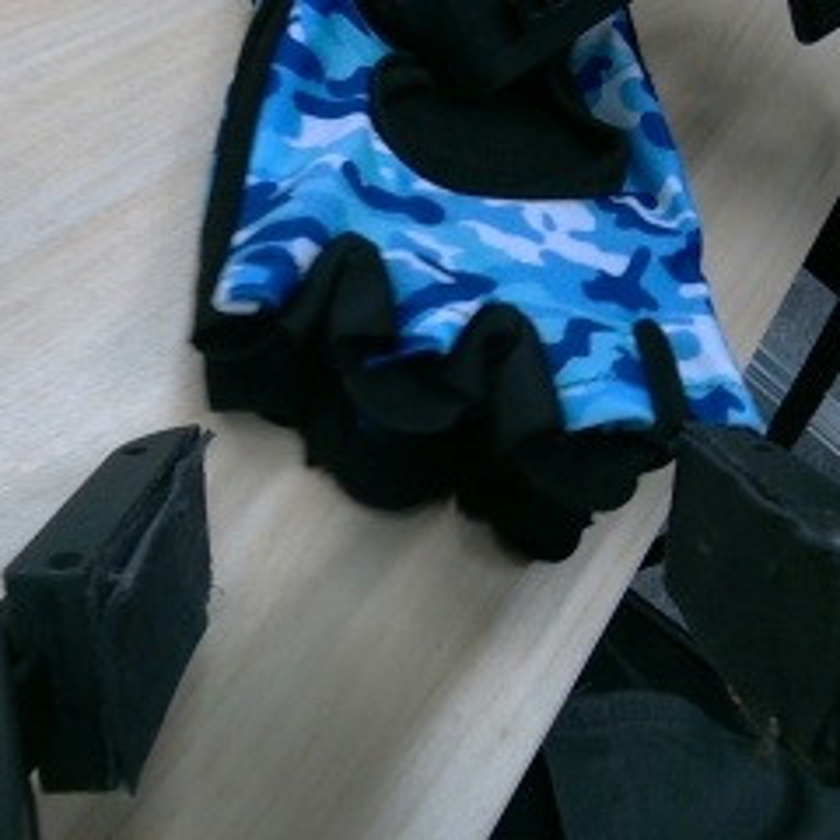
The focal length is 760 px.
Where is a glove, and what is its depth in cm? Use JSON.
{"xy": [449, 236], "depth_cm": 12.9}
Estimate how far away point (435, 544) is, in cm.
12.2
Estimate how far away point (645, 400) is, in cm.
11.9
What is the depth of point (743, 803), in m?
0.21
